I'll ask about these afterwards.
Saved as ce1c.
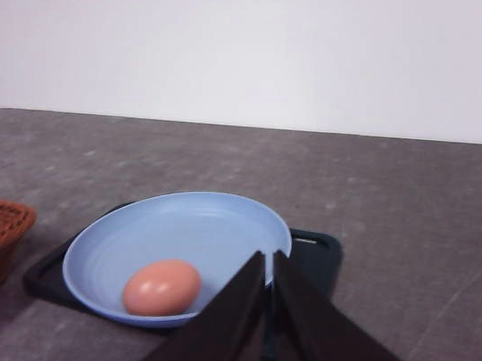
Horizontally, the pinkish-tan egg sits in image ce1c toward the left.
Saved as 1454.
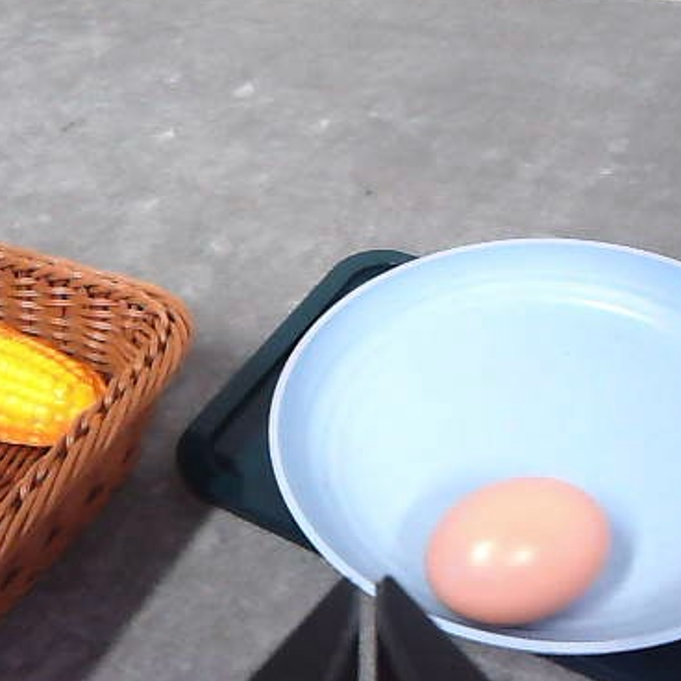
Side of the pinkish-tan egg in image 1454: right.
